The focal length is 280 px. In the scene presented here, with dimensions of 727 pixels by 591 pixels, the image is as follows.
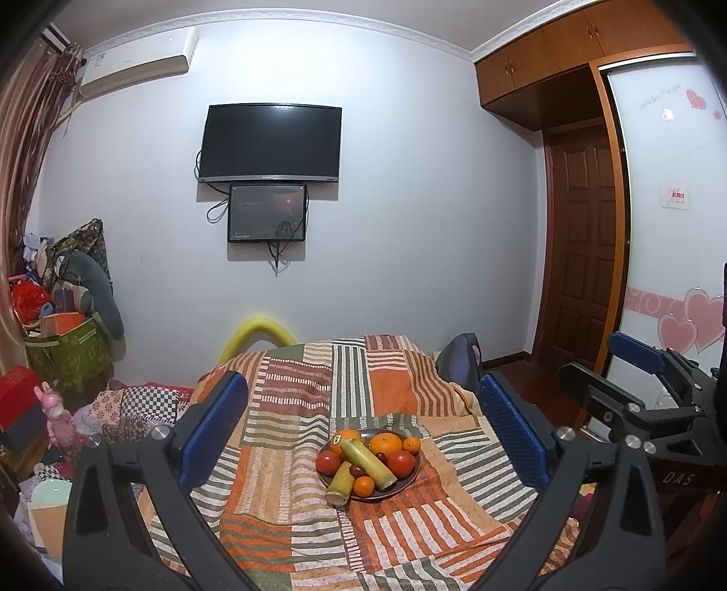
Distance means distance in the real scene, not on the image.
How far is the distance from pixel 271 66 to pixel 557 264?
243.4 cm

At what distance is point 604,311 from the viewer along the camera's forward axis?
141.1cm

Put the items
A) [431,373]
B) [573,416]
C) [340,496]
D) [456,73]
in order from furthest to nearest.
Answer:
[456,73] → [573,416] → [431,373] → [340,496]

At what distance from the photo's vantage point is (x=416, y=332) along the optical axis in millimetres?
1746

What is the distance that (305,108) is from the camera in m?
1.213

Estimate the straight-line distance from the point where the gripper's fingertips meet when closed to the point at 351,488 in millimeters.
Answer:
366

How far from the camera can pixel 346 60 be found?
4.149 feet

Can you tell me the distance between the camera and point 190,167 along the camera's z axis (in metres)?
1.143

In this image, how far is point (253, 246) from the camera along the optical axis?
134.2 centimetres

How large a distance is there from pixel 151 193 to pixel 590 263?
9.244ft

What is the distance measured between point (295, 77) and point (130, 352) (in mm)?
1852

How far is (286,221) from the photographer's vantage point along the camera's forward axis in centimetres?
129.8

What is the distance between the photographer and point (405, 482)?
395mm

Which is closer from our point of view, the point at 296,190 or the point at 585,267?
the point at 296,190

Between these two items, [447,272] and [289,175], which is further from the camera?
[447,272]

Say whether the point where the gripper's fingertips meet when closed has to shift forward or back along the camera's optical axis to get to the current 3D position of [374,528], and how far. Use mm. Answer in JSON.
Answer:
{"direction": "forward", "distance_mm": 175}

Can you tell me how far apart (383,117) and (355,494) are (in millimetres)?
1724

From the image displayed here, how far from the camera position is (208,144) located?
3.592 feet

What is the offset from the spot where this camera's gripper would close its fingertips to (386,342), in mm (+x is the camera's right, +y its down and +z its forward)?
(74, 128, 788)

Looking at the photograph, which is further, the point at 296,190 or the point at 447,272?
the point at 447,272

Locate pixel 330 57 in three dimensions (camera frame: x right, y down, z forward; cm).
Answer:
(-20.6, -142.4, 123.0)

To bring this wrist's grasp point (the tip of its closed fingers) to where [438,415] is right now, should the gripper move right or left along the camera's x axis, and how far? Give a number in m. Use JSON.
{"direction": "right", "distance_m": 0.190}

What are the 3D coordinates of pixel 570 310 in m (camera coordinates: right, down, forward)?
(1.579, 0.133, 1.718)

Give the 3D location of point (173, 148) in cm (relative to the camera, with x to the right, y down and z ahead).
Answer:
(-102.0, -77.2, 108.3)

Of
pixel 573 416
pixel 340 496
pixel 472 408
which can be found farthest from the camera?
pixel 573 416

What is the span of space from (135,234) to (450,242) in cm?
187.1

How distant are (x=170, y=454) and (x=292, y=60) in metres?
1.836
